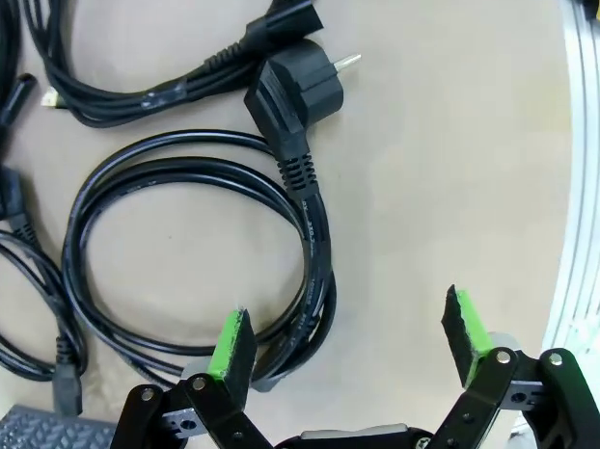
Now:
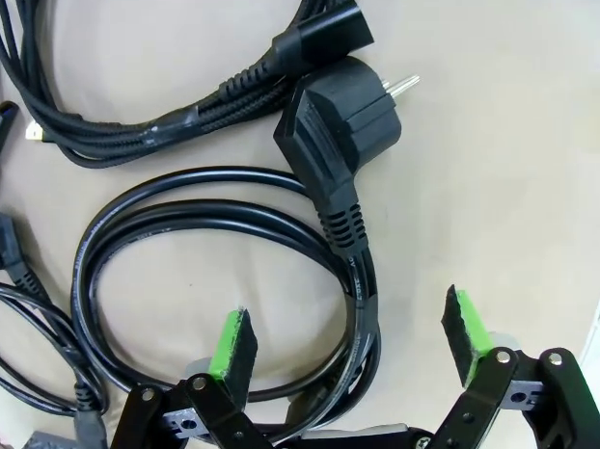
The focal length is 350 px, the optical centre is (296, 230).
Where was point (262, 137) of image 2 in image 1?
[236, 107]
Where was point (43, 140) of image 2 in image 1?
[56, 106]
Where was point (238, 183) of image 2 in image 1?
[215, 144]
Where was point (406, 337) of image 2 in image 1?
[362, 294]
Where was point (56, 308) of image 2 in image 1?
[48, 258]
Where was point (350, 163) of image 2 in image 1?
[302, 117]
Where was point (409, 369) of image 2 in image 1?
[367, 329]
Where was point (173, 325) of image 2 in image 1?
[152, 276]
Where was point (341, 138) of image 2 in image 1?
[294, 97]
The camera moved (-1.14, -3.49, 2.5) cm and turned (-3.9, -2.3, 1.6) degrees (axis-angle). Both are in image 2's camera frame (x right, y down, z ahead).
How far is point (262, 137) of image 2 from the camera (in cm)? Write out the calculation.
Match in image 1: (236, 107)
Lens distortion: too large to triangulate
Estimated depth ≈ 14.0 cm
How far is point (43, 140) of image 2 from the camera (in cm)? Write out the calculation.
Match in image 1: (56, 106)
Lens distortion: too large to triangulate
Estimated depth ≈ 13.5 cm
